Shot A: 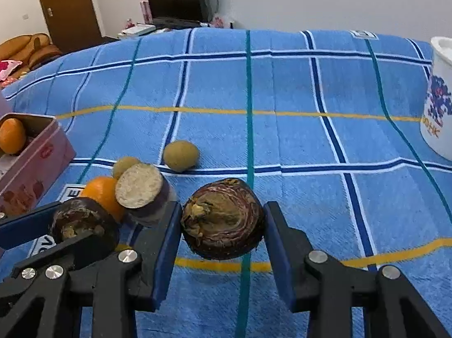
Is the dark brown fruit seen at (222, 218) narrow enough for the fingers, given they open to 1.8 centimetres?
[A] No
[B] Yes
A
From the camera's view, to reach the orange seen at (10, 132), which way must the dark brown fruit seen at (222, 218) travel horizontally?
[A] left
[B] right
A
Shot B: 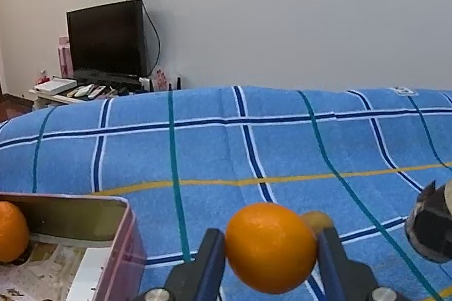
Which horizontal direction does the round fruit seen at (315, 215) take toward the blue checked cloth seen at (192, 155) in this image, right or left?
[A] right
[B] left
B
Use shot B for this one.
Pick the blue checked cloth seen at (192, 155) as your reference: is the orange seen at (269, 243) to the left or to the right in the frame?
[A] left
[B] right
B
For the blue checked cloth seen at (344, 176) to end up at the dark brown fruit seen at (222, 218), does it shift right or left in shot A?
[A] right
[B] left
B
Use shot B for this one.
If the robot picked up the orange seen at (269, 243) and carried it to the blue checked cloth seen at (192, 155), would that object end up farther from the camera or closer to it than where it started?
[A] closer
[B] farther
B
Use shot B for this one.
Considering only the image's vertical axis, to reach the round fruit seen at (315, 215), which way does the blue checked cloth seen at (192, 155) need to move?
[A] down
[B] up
A
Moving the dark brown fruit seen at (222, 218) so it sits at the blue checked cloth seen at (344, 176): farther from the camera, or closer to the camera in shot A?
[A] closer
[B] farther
B
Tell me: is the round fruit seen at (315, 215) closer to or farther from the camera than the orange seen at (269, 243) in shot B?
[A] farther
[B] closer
A
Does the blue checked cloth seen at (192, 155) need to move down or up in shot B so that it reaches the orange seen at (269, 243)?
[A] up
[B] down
B
